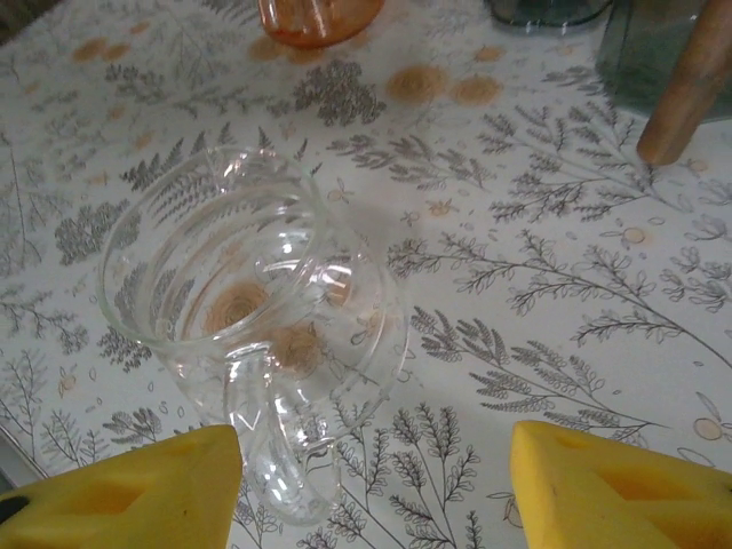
In this image, which way should the gripper move vertically to get closer to the wooden handle @ (702, 69)? Pick up or down.
A: down
B: up
Answer: B
To put the wooden handle @ (702, 69) where the flowered table cover @ (563, 268) is, should it go right or left in the photo?
A: right
B: left
Answer: B
Toward the wooden handle @ (702, 69) in the image: is the flowered table cover @ (563, 268) moved up or down?
A: down
B: up
Answer: B
Along the gripper's pointing axis, does a displacement of 7 centimetres bring the fingertips beyond the plane level with the wooden handle @ (702, 69)?
A: No
B: Yes
Answer: A
